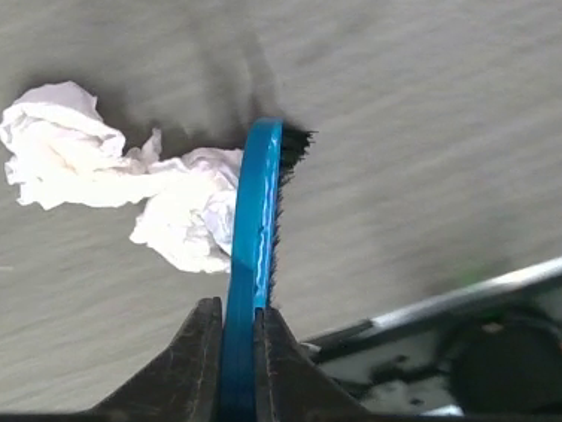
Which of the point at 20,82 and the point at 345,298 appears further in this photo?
the point at 345,298

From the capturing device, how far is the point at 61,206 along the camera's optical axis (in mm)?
256

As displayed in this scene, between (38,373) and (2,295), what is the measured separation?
57mm

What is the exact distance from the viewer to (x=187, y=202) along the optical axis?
0.236 m

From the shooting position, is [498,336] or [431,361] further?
[431,361]

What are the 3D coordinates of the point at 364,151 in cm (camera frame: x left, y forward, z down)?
(-3.6, 25.8, -2.6)

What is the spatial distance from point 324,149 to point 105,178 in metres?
0.093

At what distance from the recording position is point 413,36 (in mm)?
233

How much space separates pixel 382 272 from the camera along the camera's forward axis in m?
0.296

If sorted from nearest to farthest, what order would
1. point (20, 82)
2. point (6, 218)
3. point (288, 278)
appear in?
point (20, 82)
point (6, 218)
point (288, 278)

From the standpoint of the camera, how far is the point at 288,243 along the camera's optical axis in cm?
28.1

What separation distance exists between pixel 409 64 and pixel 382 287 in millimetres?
116

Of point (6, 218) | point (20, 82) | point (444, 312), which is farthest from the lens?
point (444, 312)

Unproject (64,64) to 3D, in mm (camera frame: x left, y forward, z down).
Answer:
(83, 223, -56)

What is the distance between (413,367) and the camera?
12.96 inches

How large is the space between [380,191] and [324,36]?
0.252 ft

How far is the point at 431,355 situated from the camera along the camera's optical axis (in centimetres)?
32.5

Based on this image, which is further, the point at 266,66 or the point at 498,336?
the point at 498,336

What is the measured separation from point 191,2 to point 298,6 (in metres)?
0.040

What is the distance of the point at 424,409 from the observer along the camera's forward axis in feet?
1.153

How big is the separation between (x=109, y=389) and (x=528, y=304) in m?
0.232

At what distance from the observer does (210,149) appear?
0.245 meters

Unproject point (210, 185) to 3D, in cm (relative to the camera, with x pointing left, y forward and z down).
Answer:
(2.8, 23.2, -1.0)
